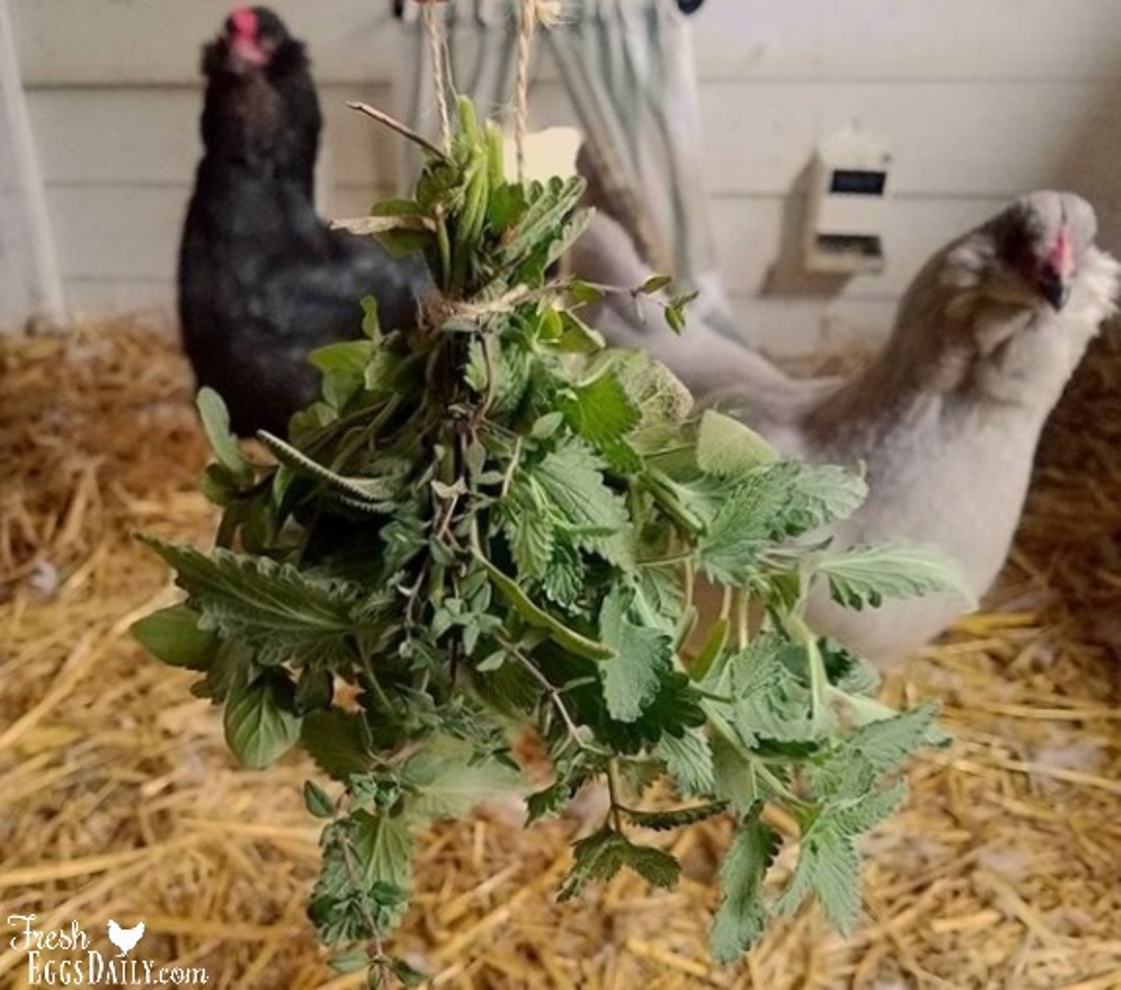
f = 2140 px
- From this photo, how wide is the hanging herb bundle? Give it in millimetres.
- Around 244 mm.
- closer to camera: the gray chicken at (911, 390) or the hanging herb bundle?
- The hanging herb bundle.
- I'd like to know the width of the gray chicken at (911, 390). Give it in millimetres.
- Around 182 mm.
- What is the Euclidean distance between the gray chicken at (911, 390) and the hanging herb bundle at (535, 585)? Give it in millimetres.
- Around 370 mm.
